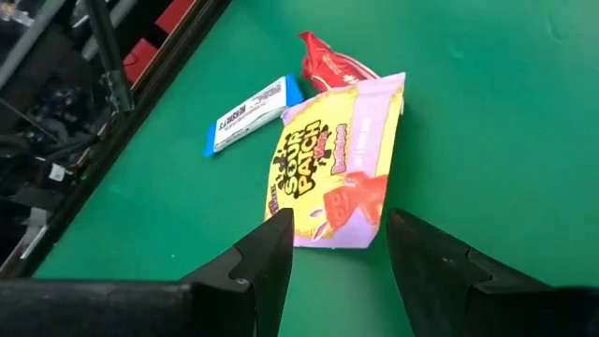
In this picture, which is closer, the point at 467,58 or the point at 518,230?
the point at 518,230

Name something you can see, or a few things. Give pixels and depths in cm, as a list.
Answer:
- yellow sweet packet [337,168]: 13.0 cm
- blue-and-white bar [248,114]: 21.4 cm
- red sweet [330,64]: 16.8 cm

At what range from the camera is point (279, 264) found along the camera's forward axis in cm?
8.0

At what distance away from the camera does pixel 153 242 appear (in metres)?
0.235

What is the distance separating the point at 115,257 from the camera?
0.264 meters

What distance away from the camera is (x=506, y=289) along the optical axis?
0.179 feet

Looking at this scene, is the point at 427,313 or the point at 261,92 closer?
the point at 427,313

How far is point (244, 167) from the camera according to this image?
205mm

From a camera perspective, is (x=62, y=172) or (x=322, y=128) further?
(x=62, y=172)

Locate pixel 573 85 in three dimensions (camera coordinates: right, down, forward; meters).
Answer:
(0.096, -0.031, 0.106)

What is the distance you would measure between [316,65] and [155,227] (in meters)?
0.180

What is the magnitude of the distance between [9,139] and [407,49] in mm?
431

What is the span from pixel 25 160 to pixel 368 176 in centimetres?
42.0

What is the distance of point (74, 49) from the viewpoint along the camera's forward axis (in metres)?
0.619

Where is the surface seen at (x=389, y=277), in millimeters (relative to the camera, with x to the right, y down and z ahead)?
(33, 40, 115)

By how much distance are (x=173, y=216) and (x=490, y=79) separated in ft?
0.724

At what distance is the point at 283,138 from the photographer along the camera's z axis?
0.170 meters

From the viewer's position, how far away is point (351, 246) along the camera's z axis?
0.116 metres
